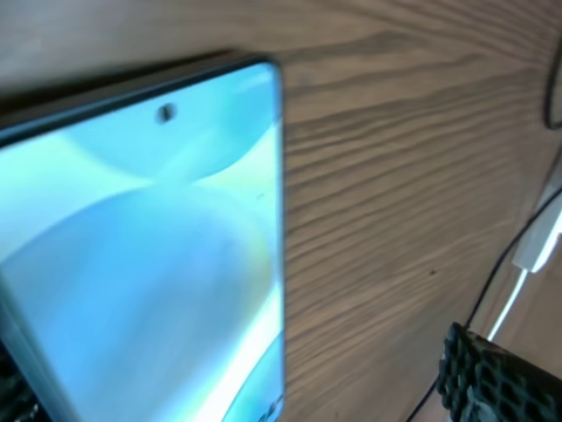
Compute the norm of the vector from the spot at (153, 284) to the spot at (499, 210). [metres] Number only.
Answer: 0.322
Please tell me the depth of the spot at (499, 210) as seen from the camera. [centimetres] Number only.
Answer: 32.7
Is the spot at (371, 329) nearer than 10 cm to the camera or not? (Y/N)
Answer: N.
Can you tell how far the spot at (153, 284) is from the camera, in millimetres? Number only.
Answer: 86
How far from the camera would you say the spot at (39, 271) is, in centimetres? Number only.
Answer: 6.6
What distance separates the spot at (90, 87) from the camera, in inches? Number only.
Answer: 2.9
